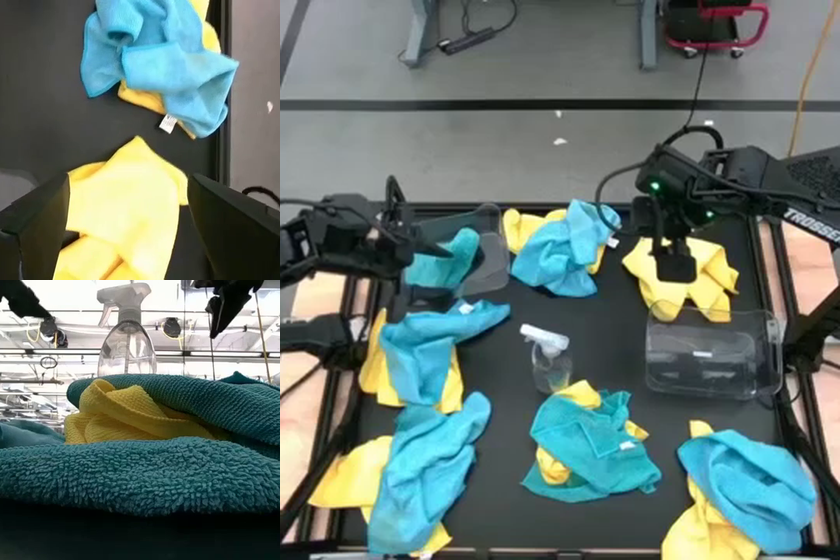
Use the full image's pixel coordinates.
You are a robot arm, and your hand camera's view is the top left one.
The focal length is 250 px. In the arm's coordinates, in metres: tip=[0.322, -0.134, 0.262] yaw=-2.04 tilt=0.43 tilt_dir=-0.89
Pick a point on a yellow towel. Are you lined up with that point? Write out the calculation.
Yellow towel: pixel (127, 214)
Where the gripper would land: (79, 159)
Error right in the image ≈ 0.065 m
Error up in the image ≈ -0.075 m
Image right, in the arm's axes = (cos(yaw), sin(yaw)) = (cos(-2.04), sin(-2.04)) = (-0.452, -0.892)
Image up, in the arm's axes = (-sin(yaw), cos(yaw)) = (0.892, -0.452)
Move = error right × image right + error up × image up = 0.065 × (-0.452, -0.892) + (-0.075) × (0.892, -0.452) = (-0.096, -0.024) m
Target = tip + move = (0.322, -0.134) + (-0.096, -0.024) = (0.226, -0.158) m
Distance to move = √((-0.096)² + (-0.024)²) = 0.099 m
Lined up (within 0.02 m)? 0.099 ≥ 0.02, so no
